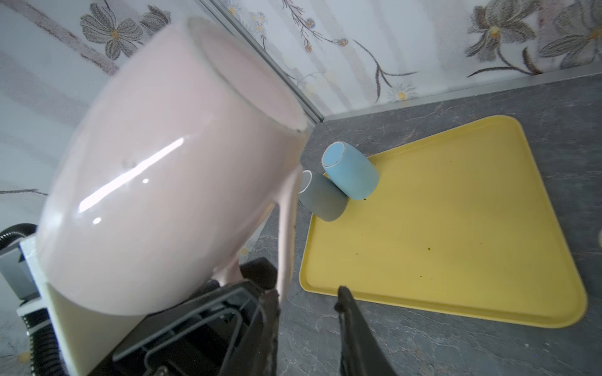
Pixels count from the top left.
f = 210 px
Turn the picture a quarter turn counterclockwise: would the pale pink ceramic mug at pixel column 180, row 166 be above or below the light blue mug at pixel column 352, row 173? Below
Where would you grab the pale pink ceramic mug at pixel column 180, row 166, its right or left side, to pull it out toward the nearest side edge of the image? Left
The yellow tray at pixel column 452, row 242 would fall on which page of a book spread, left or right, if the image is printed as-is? Right
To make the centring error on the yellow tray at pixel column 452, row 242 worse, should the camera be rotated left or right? Left
